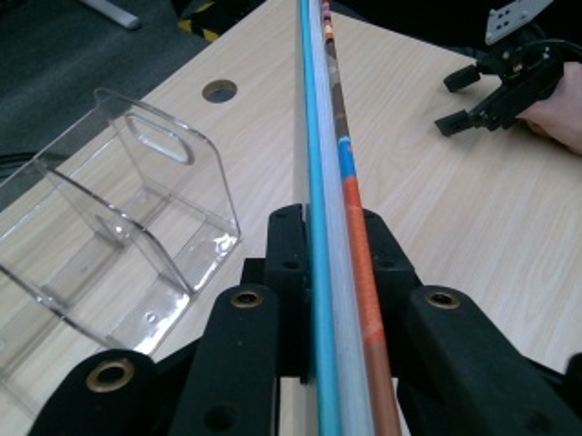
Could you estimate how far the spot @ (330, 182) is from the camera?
0.091 meters.
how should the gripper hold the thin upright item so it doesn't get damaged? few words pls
firmly but gently, without crushing it
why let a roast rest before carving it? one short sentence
Resting helps the meat hold on to its juices when it's cut.
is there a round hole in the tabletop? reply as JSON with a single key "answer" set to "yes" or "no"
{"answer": "yes"}
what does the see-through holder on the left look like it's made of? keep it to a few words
clear plastic, likely acrylic
